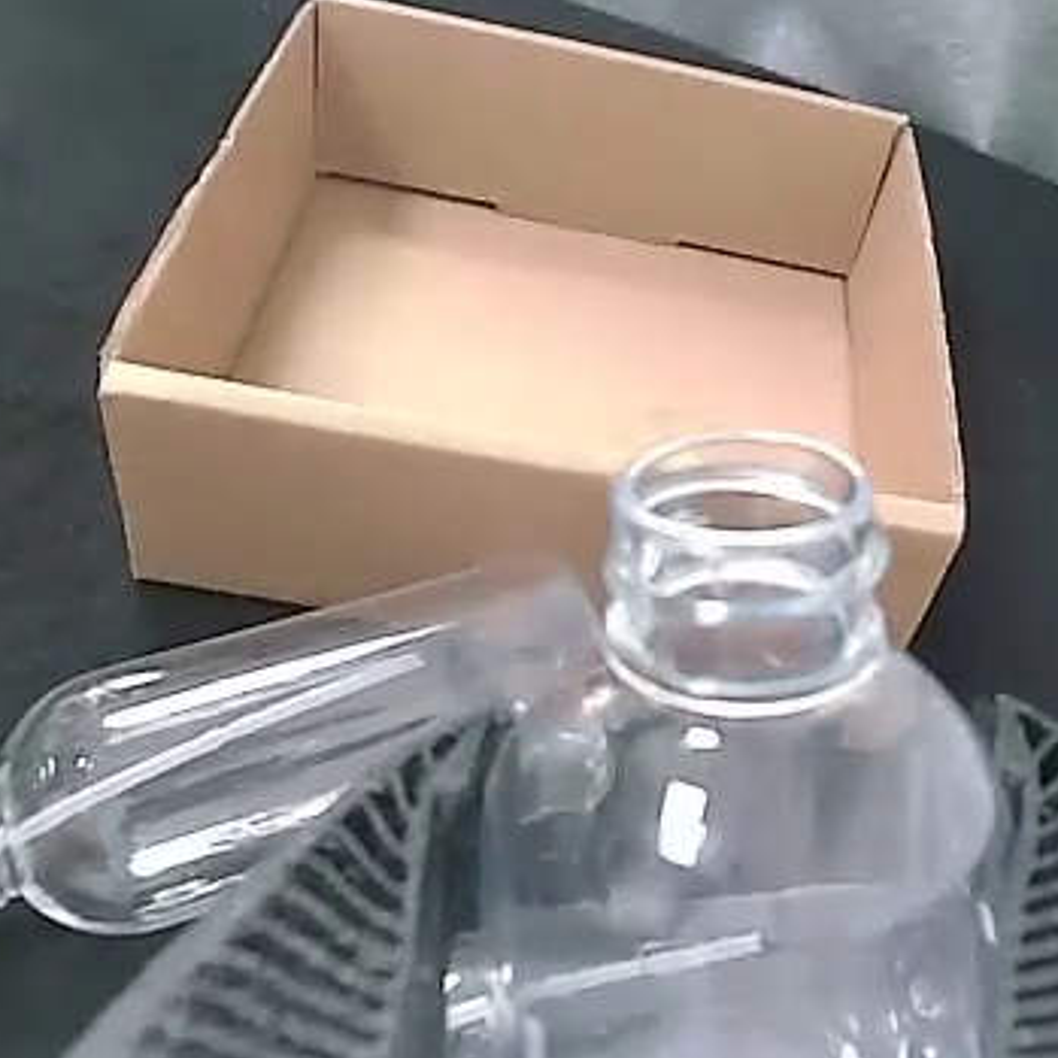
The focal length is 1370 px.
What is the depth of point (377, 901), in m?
0.103
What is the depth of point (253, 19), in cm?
39.9
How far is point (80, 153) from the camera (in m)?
0.346
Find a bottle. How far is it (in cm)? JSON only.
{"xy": [750, 801], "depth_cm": 10.4}
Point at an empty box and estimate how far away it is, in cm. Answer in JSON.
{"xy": [556, 313], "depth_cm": 33.6}
